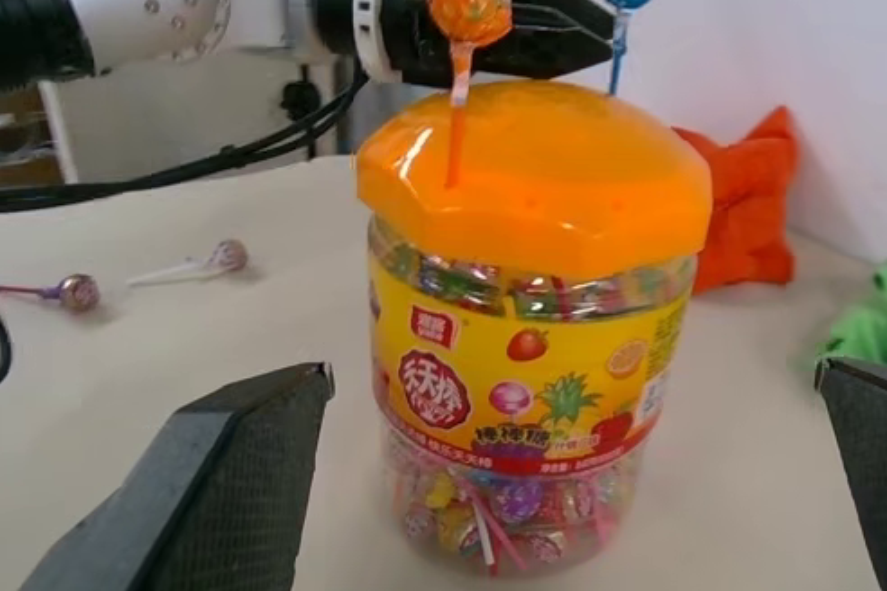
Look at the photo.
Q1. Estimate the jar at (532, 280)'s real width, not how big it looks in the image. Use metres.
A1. 0.136 m or so.

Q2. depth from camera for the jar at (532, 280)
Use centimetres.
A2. Depth: 26.2 cm.

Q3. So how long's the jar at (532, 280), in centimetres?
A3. It comes to about 22.7 cm.

